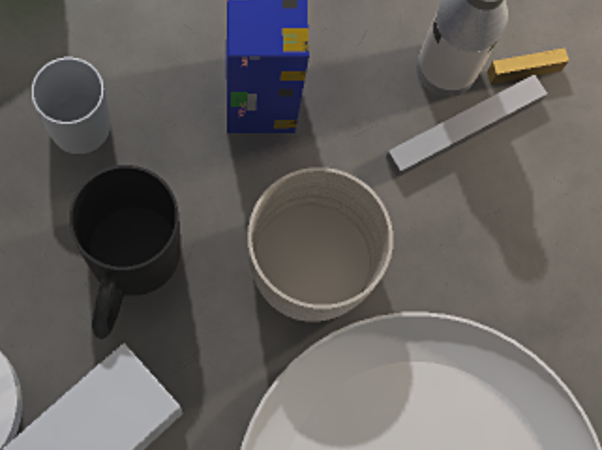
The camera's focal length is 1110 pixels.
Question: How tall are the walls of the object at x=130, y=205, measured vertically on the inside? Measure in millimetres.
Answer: 92

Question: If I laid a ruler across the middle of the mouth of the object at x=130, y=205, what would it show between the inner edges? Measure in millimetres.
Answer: 70

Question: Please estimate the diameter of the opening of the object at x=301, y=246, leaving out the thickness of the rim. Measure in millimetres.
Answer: 97

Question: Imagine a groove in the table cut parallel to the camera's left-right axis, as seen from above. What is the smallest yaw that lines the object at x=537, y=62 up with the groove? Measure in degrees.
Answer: 12

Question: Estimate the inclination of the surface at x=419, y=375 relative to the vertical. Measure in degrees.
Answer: 90

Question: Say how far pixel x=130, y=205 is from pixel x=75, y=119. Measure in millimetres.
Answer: 84

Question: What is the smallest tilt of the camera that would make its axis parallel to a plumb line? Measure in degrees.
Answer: 16

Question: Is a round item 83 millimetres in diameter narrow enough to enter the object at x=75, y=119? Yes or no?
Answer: no

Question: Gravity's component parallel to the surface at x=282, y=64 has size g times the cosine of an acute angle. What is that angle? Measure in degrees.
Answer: 2

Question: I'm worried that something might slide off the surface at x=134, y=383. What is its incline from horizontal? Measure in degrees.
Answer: 0

